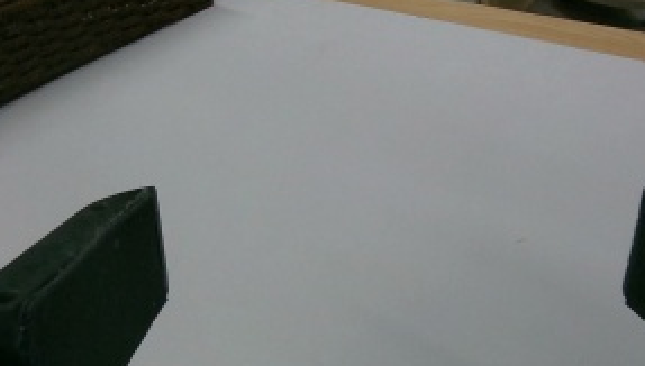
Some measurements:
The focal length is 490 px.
Query: depth of the basket @ column 43, row 28
Give it in centimeters.
Result: 43
Query: how far away is point column 410, row 270 from the camera in this shot
Give it in centimeters.
Result: 24
Query: How much distance separates the camera from point column 142, row 55? Give it in centimeters.
Result: 47
